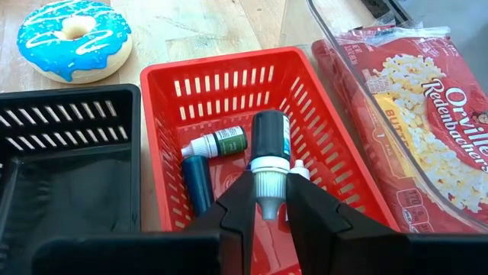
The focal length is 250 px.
from the camera's view, the popcorn bag located at (428, 95) is, relative to the white cap located at (270, 167), on the right.
the depth move for the red basket located at (206, 94) to reach the white cap located at (270, 167), relative to the camera, is closer
Moving the popcorn bag located at (428, 95) over to the red basket located at (206, 94) requires a horizontal shift in the frame to the left.
Since the small white-capped bottle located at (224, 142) won't move, the popcorn bag located at (428, 95) must go to the left in the image to meet it.
